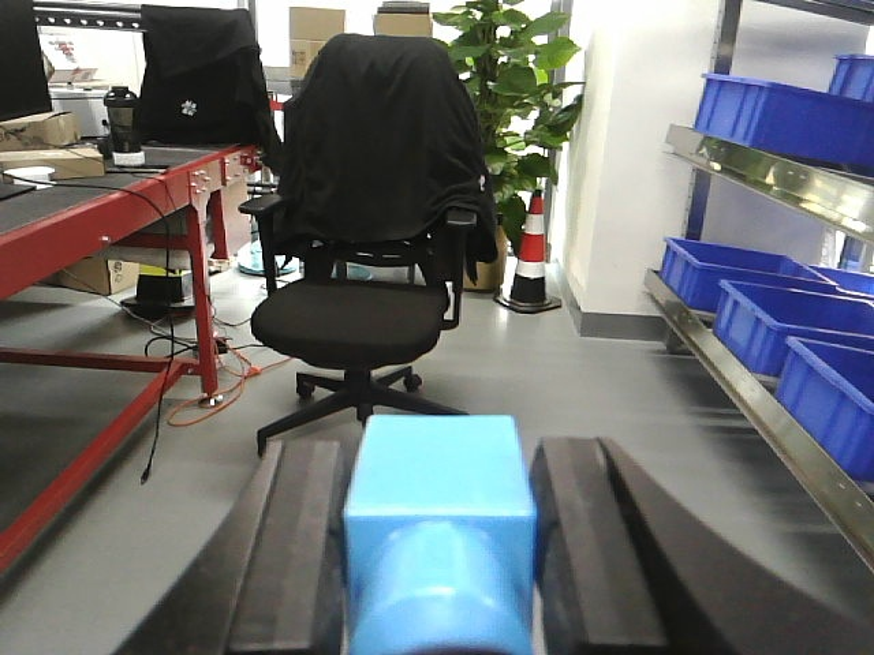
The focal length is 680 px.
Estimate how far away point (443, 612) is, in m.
0.078
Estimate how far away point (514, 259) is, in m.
3.431
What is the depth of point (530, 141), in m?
2.920
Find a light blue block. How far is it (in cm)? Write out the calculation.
Pixel: (440, 478)
Edge pixels: (344, 534), (536, 534)
Apparent size = 536 - 344 = 192 px
Real size ≈ 2.6 cm
Distance = focal length * real size / apparent size = 680 * 2.6 / 192 = 9.2 cm
